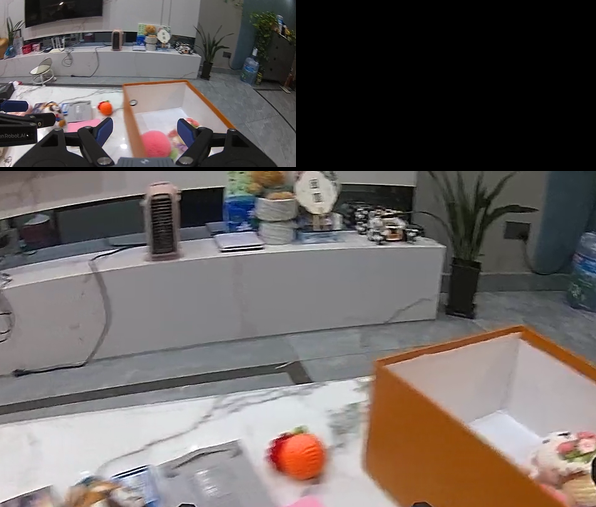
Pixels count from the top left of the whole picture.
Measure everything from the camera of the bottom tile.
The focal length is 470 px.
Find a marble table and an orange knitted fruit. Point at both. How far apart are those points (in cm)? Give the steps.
Marble table: pixel (54, 441), depth ≈ 46.8 cm
Orange knitted fruit: pixel (301, 457), depth ≈ 41.8 cm
Gap across the image ≈ 27.7 cm
Depth gap = 46.8 - 41.8 = 5.0 cm
Distance = sqrt(gap across the image^2 + depth gap^2) = sqrt(27.7^2 + 5.0^2) = 28.1 cm
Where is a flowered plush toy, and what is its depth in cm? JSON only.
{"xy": [571, 463], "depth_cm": 35.8}
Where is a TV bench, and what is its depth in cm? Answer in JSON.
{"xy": [155, 296], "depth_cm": 140.6}
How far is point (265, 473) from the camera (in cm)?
44.3
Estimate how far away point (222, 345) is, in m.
1.540
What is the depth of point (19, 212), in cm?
132.3
